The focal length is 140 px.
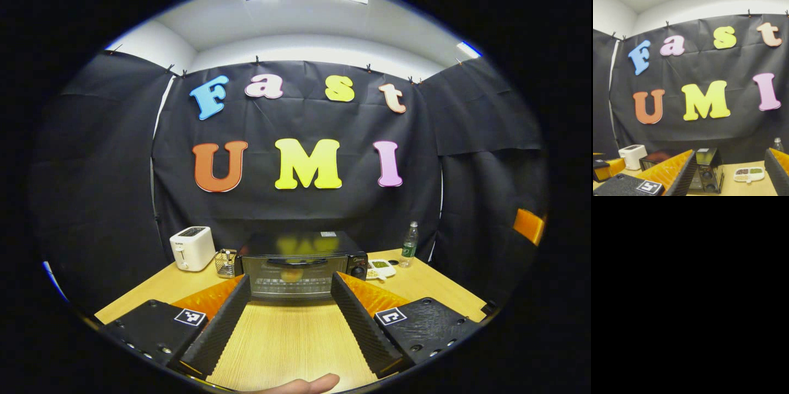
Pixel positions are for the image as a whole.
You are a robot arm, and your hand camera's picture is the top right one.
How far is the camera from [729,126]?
93.3 cm

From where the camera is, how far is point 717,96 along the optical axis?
1006 millimetres

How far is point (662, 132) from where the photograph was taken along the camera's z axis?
1.08 m

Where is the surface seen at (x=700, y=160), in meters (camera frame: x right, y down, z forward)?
(0.024, 0.288, 0.520)

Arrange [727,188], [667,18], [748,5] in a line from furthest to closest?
[667,18] → [748,5] → [727,188]

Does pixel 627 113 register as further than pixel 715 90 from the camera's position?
Yes

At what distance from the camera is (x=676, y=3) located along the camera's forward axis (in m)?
1.55

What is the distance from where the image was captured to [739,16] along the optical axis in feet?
3.44

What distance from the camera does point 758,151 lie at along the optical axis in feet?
2.75

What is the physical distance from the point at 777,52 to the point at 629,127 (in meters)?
1.46

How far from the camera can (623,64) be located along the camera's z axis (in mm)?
1301

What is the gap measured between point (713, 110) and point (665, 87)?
0.45 meters

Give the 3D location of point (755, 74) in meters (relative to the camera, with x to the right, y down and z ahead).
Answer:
(0.473, -0.207, 0.937)

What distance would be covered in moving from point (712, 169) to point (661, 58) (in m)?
1.07

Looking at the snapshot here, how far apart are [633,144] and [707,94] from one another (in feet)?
2.83

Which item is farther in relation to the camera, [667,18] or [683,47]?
[667,18]

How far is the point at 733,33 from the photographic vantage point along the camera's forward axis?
1.04 metres

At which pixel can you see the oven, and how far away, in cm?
[707,174], 46.0 cm
